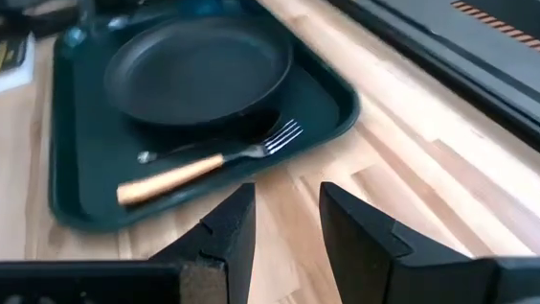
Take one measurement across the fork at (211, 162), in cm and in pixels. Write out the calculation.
Physical size ≈ 21.0 cm
Opposite edges: (118, 198), (302, 129)
Size in pixels = √((302 - 118)² + (198 - 129)²) = 197 px
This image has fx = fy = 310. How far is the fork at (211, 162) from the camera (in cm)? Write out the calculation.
Distance = focal length · physical size / size in pixels = 310 · 21.0 / 197 = 33.0 cm
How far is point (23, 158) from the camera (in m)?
0.37
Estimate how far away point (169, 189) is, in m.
0.32
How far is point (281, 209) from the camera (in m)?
0.30
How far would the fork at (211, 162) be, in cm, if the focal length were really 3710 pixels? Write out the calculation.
Distance = focal length · physical size / size in pixels = 3710 · 21.0 / 197 = 395.5 cm
